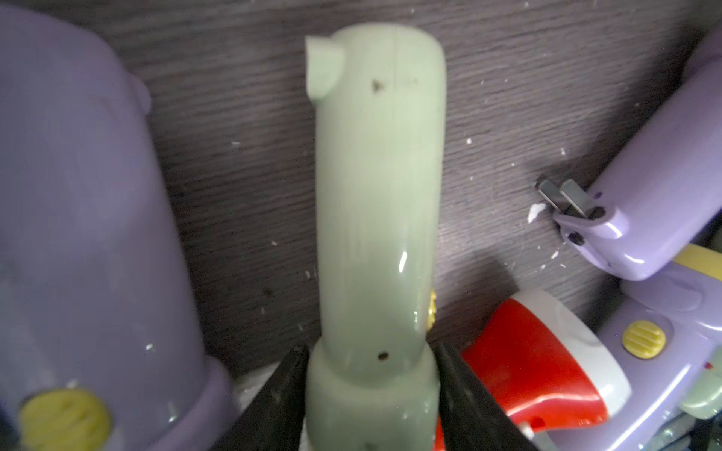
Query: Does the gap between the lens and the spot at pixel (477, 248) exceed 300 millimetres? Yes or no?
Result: No.
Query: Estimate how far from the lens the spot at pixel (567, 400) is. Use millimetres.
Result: 82 millimetres.
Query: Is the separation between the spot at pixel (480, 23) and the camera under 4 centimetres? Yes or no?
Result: No.
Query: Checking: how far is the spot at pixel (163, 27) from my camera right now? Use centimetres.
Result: 6.7 centimetres.
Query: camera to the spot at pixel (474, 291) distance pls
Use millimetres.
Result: 117 millimetres.
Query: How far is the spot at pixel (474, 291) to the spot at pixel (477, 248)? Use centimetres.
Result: 2.0 centimetres.
